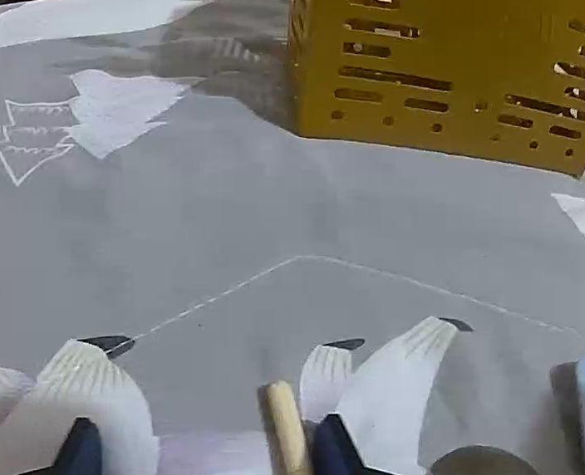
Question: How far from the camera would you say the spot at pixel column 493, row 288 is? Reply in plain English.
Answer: Somewhere near 16.3 centimetres.

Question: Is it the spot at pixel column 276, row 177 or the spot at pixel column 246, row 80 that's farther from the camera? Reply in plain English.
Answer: That's the spot at pixel column 246, row 80.

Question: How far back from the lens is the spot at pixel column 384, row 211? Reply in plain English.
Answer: About 18.3 centimetres from the camera.

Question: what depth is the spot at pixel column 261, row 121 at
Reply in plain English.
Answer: Its depth is about 21.5 centimetres.

